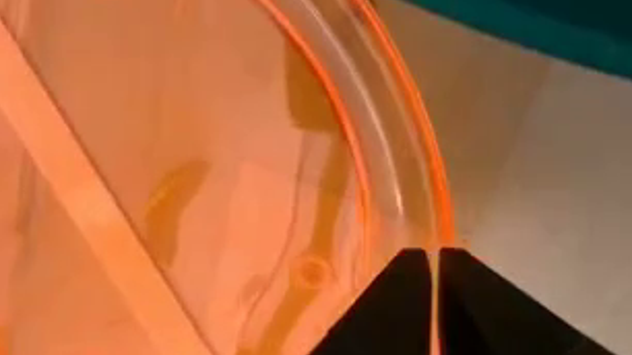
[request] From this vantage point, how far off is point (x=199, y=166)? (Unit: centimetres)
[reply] Around 13.5 centimetres.
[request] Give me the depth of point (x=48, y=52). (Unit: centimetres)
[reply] Around 13.8 centimetres.
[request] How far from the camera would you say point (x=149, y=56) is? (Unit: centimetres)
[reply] Around 13.1 centimetres.
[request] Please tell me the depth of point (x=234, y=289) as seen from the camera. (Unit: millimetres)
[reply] Around 142 millimetres.
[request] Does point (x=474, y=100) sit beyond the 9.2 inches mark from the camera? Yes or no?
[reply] No.
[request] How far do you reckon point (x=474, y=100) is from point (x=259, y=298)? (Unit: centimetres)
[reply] Around 6.1 centimetres.
